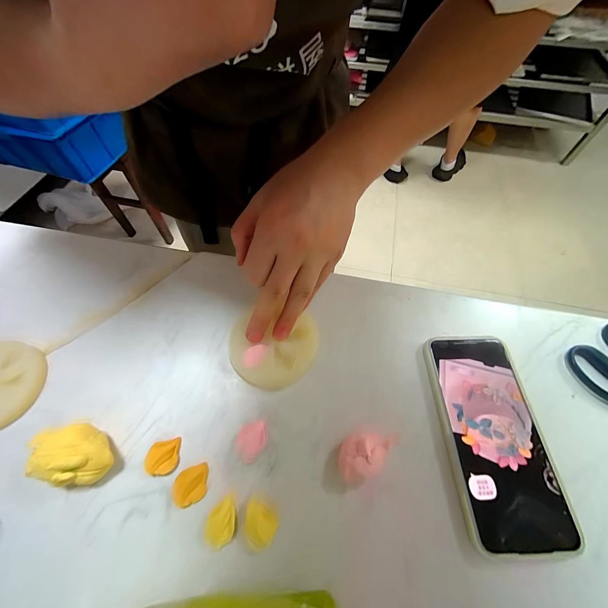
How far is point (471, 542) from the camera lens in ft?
0.66

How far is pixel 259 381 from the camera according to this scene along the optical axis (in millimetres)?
250

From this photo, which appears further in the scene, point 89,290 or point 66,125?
point 66,125

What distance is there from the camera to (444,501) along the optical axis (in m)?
0.21

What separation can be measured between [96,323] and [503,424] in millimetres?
390

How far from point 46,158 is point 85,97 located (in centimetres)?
103.8

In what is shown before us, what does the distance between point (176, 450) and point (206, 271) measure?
178mm

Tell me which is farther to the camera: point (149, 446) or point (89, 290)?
point (89, 290)

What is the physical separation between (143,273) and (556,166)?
9.405ft

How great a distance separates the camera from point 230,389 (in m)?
0.25

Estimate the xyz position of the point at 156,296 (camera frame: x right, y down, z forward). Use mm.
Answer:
(-158, -8, 299)

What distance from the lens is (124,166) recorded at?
41.57 inches

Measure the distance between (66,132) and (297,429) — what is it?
110.6 cm

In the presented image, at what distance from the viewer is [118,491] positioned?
0.704 feet

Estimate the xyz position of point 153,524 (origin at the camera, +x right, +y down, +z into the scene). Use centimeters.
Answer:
(-11.2, 16.4, 20.6)

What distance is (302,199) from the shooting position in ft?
0.72

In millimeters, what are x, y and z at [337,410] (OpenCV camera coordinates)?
(29, 93, 244)

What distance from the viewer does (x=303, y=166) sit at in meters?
0.23

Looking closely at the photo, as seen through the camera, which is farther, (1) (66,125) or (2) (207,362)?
(1) (66,125)

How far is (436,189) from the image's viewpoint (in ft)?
5.99

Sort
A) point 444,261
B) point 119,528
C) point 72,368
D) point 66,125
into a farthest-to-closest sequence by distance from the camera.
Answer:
point 444,261
point 66,125
point 72,368
point 119,528

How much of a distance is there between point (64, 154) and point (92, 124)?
14.4 centimetres

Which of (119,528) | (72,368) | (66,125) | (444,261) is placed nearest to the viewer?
(119,528)
